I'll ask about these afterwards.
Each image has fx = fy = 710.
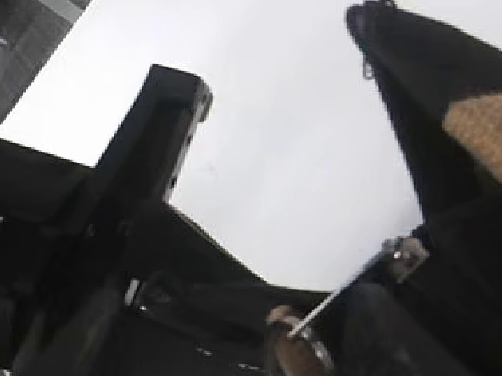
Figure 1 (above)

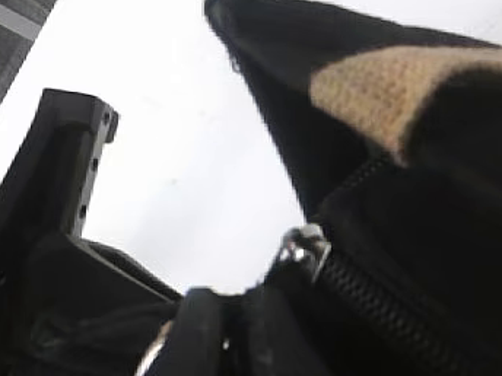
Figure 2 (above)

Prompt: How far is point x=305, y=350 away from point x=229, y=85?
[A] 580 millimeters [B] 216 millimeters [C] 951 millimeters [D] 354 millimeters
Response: D

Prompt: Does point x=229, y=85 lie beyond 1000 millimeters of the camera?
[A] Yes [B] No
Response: B

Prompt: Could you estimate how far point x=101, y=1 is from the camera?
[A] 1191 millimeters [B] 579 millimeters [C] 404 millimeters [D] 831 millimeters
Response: B

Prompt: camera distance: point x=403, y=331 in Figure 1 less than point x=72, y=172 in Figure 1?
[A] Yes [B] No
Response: A

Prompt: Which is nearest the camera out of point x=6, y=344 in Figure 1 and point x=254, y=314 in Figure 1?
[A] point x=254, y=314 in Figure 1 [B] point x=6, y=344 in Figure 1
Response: A

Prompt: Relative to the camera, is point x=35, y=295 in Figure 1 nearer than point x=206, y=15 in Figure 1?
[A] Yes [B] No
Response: A

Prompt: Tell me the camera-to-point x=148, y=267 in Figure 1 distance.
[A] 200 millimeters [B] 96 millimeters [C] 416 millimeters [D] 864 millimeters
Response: A

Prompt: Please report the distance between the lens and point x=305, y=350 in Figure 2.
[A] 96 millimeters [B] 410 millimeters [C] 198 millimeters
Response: A

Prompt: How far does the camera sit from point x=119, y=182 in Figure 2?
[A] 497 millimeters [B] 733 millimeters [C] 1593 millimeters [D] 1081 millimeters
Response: A

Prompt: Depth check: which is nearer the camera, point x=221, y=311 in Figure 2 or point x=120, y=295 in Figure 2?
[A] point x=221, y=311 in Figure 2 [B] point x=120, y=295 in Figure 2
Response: A

